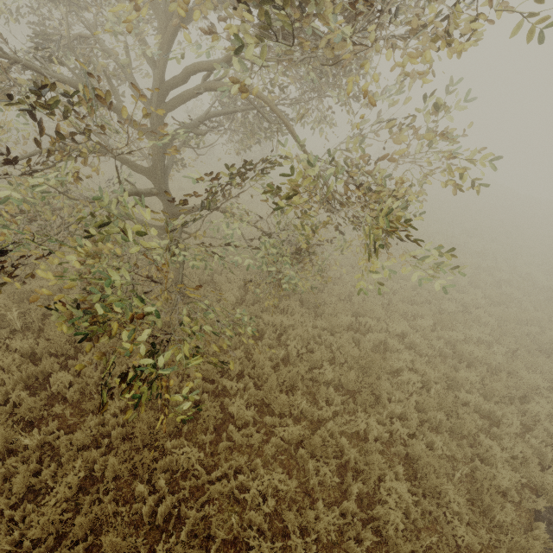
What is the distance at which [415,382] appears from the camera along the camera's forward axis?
715cm

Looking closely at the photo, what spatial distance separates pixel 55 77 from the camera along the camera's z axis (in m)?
4.83

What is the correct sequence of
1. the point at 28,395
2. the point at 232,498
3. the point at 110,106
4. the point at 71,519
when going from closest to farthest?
the point at 110,106 < the point at 71,519 < the point at 232,498 < the point at 28,395

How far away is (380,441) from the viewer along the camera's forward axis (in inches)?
235

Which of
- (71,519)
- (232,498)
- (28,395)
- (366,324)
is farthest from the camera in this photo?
(366,324)

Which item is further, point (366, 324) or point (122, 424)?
point (366, 324)

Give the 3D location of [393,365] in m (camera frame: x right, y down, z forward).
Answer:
(3.27, 2.50, 7.73)

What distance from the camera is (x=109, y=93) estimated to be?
3.06 metres

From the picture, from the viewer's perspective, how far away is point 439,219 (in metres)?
19.2

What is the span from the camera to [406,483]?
515 centimetres

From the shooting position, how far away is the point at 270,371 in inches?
272

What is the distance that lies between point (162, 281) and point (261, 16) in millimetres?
7778

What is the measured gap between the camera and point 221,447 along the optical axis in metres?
5.39

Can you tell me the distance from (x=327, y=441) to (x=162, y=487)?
3.19 metres

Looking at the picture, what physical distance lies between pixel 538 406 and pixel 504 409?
2.53 ft

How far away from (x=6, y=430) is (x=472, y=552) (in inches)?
330

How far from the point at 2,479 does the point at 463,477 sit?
8.49 metres

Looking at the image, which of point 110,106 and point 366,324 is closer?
point 110,106

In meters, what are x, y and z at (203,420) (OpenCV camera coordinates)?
(-1.46, 2.87, 5.52)

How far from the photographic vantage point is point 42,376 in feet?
19.5

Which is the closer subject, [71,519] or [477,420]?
[71,519]

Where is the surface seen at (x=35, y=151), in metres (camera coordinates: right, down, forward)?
(-4.43, -2.30, 5.09)
